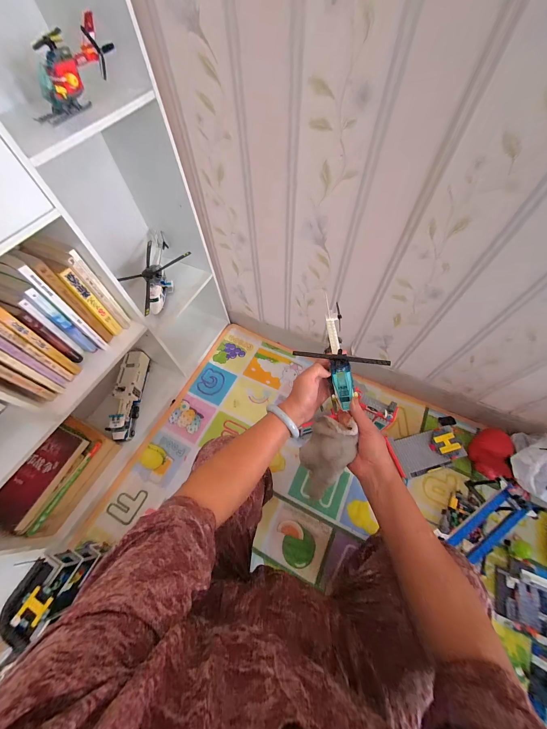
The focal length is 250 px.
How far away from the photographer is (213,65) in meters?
0.442

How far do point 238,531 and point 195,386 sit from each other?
0.665 metres

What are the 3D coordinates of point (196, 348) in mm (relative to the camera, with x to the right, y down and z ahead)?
(-317, -66, 1047)

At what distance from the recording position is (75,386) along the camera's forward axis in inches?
24.62

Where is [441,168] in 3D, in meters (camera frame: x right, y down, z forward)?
(0.283, -0.330, 0.426)

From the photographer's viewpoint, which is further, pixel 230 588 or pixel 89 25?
pixel 89 25

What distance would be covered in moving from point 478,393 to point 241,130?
98.8 cm

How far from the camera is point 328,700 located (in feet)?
0.753

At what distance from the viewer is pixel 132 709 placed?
0.143 meters

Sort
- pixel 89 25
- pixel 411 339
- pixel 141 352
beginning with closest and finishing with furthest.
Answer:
1. pixel 89 25
2. pixel 411 339
3. pixel 141 352

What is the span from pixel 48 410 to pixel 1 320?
227mm

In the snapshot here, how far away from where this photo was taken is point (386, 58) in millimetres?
359

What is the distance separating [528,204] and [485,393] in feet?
2.007

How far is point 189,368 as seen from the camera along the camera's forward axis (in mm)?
1025

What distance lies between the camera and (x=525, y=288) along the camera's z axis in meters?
0.520

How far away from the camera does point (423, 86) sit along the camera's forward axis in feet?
1.203

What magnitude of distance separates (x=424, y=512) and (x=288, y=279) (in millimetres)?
828

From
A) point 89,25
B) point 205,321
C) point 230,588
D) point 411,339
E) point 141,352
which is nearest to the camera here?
point 230,588

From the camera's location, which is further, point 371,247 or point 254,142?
point 371,247

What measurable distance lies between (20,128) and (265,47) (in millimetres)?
435

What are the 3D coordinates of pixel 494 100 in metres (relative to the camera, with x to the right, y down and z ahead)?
(0.302, -0.361, 0.346)

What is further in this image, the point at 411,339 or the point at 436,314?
the point at 411,339

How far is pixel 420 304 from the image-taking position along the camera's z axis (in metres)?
0.649
